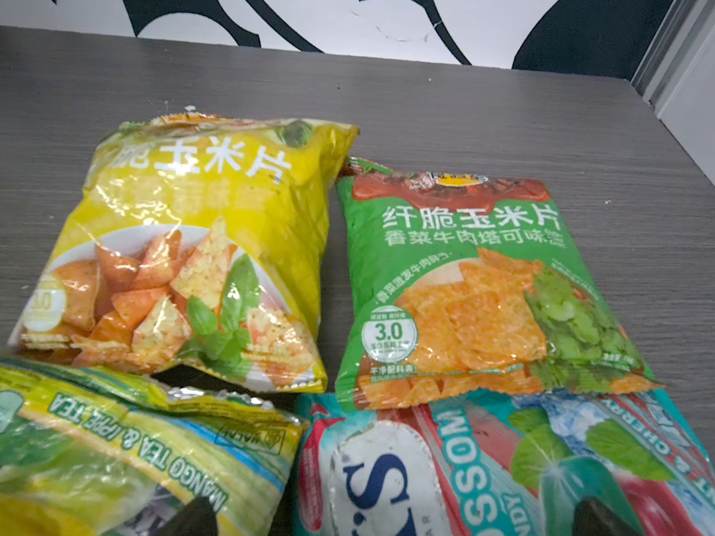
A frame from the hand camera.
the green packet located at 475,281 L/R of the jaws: right
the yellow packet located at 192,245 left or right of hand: left
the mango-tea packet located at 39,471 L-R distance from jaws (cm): left 10.7
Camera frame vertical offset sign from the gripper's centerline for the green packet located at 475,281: up
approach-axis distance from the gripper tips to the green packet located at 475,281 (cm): 7.4
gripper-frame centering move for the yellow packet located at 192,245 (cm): left 8.1, up 4.1
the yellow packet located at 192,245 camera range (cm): 14.7
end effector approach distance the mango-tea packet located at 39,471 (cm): 1.7
